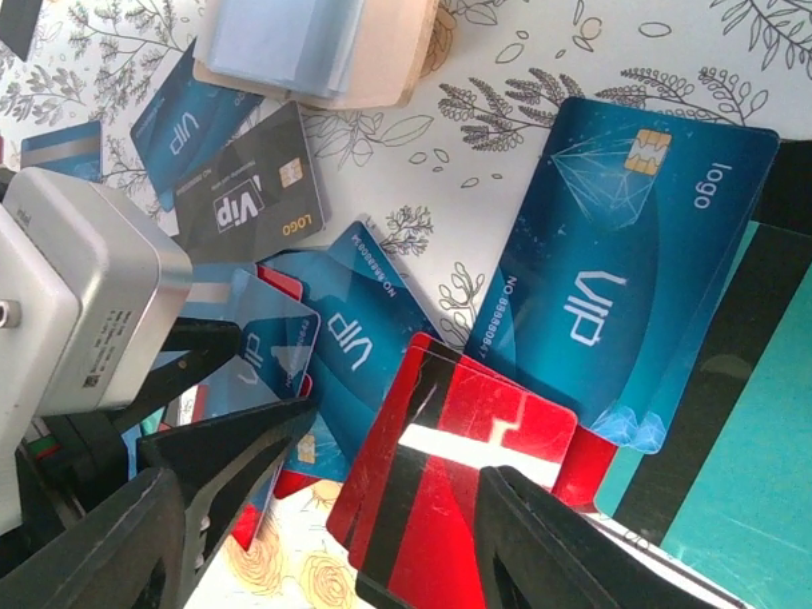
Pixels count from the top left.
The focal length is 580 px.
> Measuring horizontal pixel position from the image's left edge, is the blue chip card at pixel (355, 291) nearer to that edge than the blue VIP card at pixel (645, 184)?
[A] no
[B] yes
[B]
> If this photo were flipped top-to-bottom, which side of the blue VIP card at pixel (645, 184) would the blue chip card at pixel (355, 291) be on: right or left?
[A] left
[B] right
[A]
